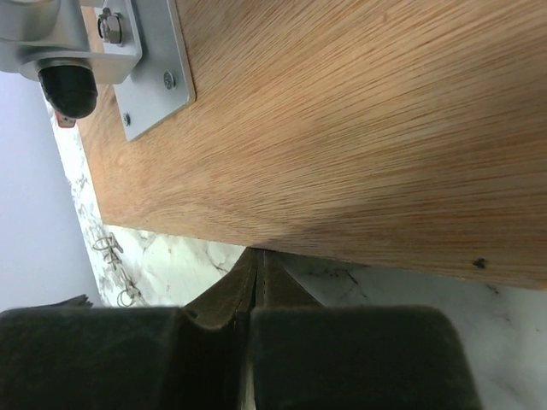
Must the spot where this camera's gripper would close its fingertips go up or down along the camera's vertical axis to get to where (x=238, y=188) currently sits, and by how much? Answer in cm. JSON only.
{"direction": "up", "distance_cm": 2.7}

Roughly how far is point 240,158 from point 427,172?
7.3 cm

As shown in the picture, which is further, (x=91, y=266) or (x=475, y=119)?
(x=91, y=266)

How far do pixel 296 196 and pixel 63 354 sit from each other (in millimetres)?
84

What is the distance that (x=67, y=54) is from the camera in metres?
0.144

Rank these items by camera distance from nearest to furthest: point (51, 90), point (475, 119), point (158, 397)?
point (158, 397), point (475, 119), point (51, 90)

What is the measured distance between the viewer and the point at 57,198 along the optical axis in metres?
0.619

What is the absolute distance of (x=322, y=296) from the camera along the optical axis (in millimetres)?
132

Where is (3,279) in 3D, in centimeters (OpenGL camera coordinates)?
(-47.0, -12.6, -57.3)

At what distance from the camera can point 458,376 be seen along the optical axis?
0.030 m

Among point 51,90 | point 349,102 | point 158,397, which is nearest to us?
point 158,397

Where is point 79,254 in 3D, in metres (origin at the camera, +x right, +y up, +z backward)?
(-0.379, -0.091, -0.640)

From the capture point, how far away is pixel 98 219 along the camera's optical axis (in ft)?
1.481

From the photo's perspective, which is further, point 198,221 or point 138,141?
point 138,141

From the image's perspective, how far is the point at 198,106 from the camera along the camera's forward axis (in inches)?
5.65

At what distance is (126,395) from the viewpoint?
29 mm

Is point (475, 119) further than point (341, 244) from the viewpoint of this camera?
No

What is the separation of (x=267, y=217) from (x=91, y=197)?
409 mm

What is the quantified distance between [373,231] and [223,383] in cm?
5.3

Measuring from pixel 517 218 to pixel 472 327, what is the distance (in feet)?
0.130

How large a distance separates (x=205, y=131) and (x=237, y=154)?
2.4cm

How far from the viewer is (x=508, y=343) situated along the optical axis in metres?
0.082

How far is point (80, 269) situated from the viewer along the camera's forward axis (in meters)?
0.643

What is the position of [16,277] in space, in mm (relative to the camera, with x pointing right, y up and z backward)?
(-456, -124, -584)

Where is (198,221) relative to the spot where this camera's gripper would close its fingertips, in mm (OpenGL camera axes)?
(-33, 12, -23)

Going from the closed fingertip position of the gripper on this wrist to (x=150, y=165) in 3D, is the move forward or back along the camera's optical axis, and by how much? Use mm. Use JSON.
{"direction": "forward", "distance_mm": 57}

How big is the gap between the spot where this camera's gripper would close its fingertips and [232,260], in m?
0.039
